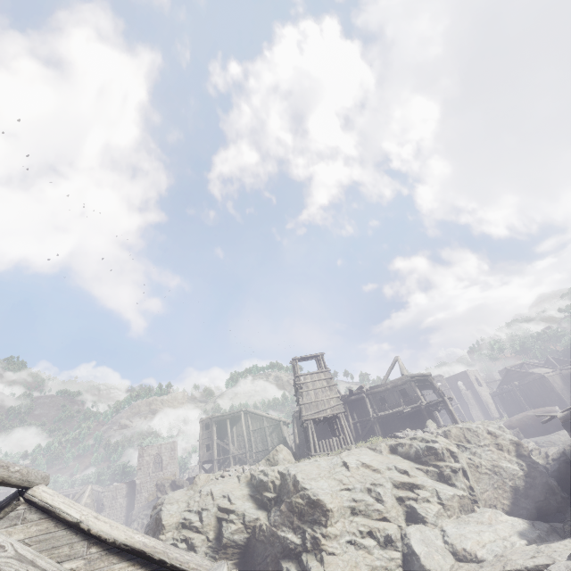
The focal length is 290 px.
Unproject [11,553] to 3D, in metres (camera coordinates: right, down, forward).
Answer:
(-3.18, 3.10, 3.30)

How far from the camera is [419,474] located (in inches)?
651

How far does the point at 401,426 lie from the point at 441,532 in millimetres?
16501

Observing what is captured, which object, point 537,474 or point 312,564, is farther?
point 537,474

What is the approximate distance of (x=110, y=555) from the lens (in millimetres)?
6676

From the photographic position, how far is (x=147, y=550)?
669cm

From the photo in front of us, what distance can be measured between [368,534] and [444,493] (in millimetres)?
5131

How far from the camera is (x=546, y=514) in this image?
16547 mm

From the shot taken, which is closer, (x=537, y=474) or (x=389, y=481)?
(x=389, y=481)

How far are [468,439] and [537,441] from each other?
22.1m

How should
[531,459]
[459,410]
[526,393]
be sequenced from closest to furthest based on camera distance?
[531,459] < [526,393] < [459,410]

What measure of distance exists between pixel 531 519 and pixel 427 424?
24.1ft

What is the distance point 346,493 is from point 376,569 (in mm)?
2903

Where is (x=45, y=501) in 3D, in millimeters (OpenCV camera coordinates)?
(-5872, 5284, 6973)

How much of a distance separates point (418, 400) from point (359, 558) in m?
18.0

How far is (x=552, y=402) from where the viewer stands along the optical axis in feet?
156

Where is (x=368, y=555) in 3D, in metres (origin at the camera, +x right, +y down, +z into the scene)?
(3.61, 11.80, 12.48)

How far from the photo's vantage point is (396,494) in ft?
48.7

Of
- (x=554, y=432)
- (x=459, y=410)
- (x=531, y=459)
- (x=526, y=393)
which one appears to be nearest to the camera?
(x=531, y=459)

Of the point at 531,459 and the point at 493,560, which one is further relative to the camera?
the point at 531,459

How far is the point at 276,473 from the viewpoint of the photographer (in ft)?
52.4

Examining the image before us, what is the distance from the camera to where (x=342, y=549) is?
12.2 metres

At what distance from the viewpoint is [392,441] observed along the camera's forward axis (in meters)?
19.8
